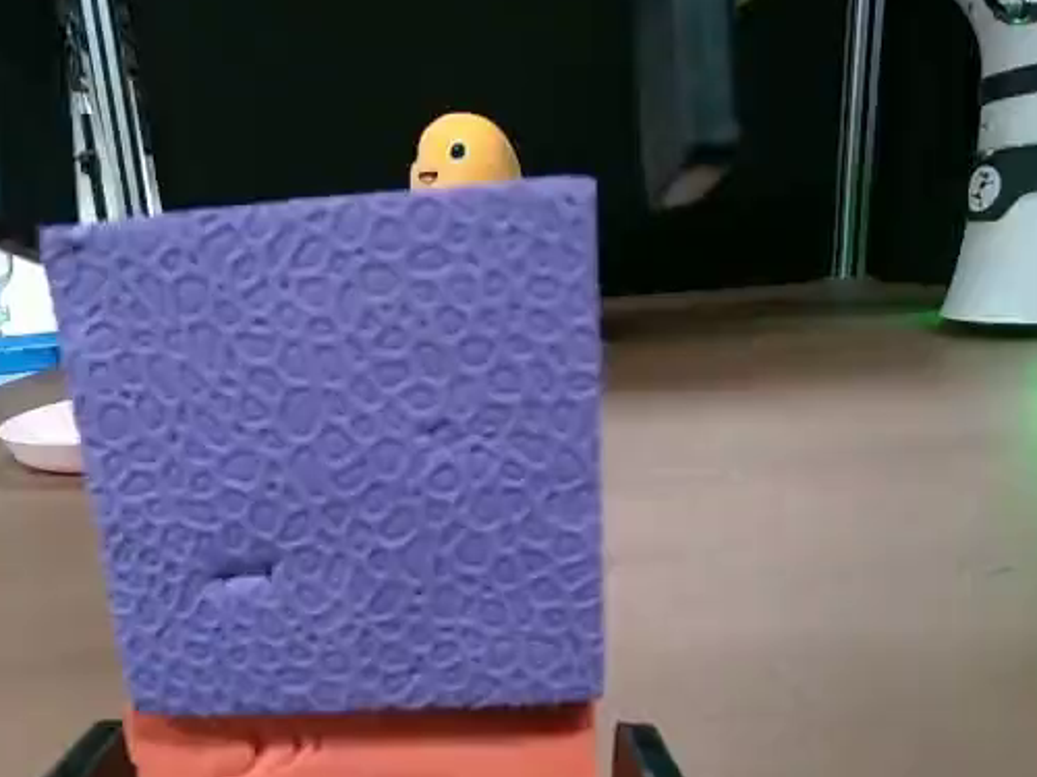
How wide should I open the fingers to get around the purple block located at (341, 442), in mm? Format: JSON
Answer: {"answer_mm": 61}
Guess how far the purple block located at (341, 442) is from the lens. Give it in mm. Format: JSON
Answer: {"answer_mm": 94}
